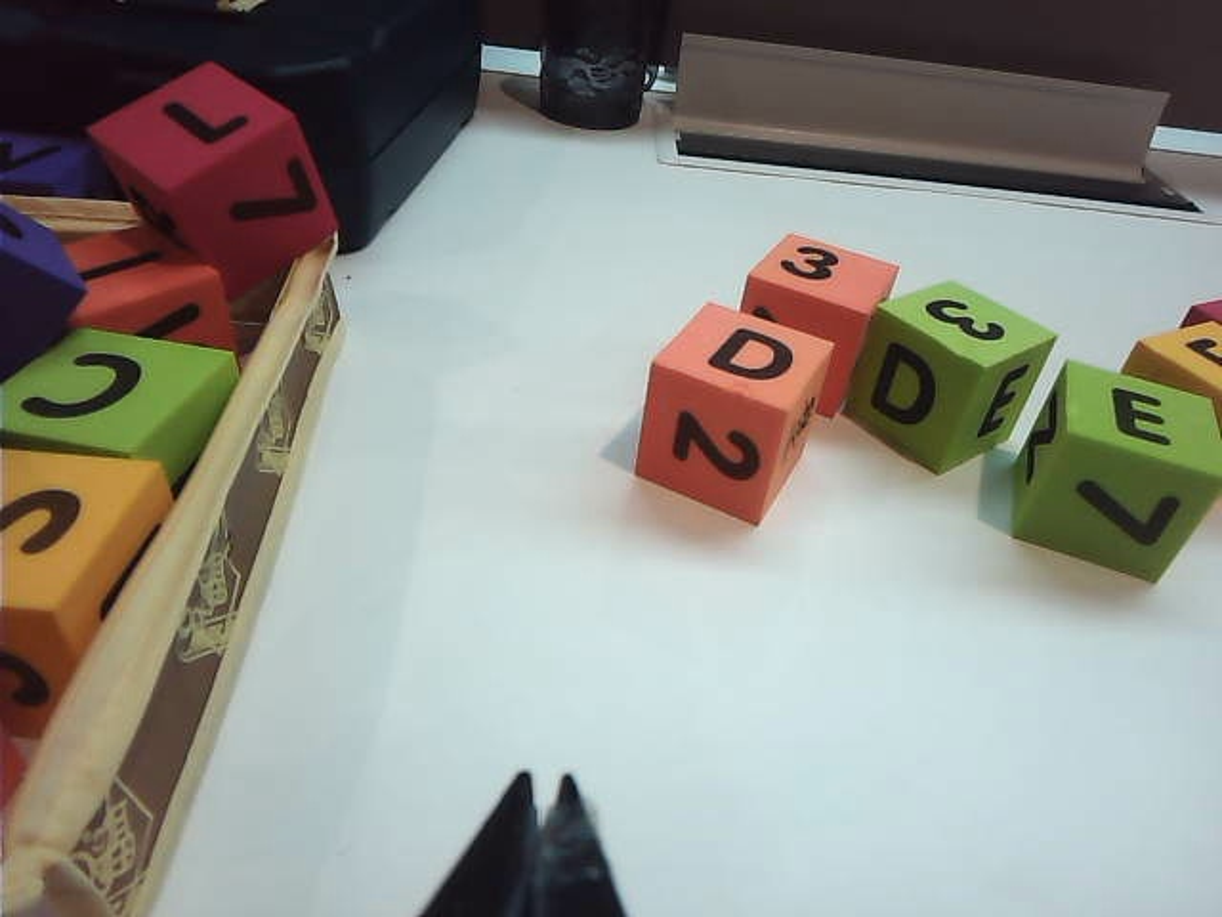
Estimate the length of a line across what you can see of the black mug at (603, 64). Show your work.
Real span ≈ 7.3 cm
Endpoints: (543, 64), (648, 64)
Apparent span = 648 - 543 = 105 px
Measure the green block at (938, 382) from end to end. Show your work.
Real span ≈ 7.2 cm
Endpoints: (903, 453), (982, 294)
Apparent span = √((982 - 903)² + (453 - 294)²) = 178 px
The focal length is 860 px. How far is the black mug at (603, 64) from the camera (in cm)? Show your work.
Depth = focal length × real span / apparent span = 860 × 7.3 / 105 = 59.8 cm
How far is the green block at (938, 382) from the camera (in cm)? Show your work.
Depth = focal length × real span / apparent span = 860 × 7.2 / 178 = 34.8 cm
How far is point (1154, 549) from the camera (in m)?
0.299
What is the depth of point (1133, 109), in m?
0.657
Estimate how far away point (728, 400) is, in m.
0.283
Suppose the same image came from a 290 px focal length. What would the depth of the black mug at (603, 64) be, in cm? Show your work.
Depth = focal length × real span / apparent span = 290 × 7.3 / 105 = 20.2 cm
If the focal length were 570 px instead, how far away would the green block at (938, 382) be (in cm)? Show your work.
Depth = focal length × real span / apparent span = 570 × 7.2 / 178 = 23.1 cm
